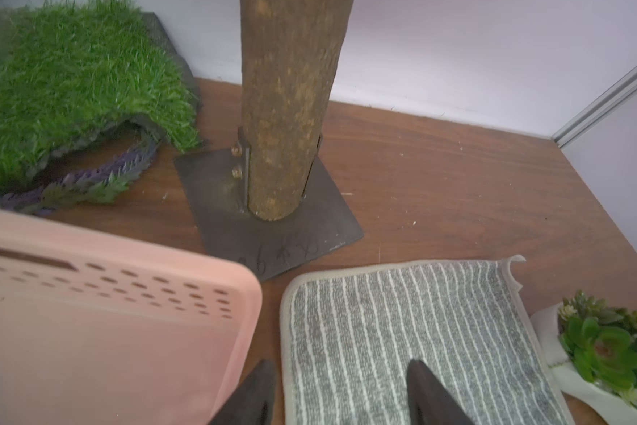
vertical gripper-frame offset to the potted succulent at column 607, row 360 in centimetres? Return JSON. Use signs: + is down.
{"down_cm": 11.2}

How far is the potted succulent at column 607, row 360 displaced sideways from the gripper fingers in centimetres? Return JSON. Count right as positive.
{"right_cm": 23.6}

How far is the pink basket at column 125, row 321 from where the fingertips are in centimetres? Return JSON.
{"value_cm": 16.7}

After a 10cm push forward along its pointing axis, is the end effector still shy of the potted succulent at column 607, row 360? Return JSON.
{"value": false}

